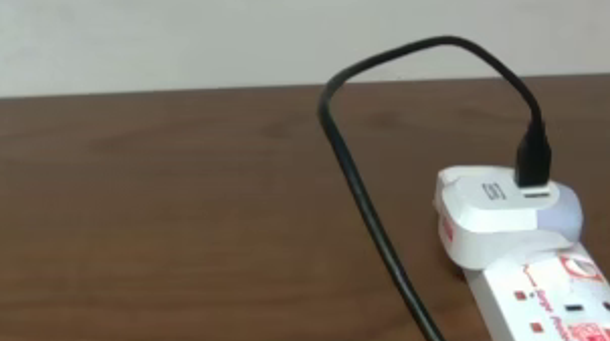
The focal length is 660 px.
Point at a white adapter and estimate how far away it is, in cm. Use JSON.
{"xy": [568, 335], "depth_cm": 29.3}
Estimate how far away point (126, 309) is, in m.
0.356
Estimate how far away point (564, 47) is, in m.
0.607
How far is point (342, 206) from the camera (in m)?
0.432
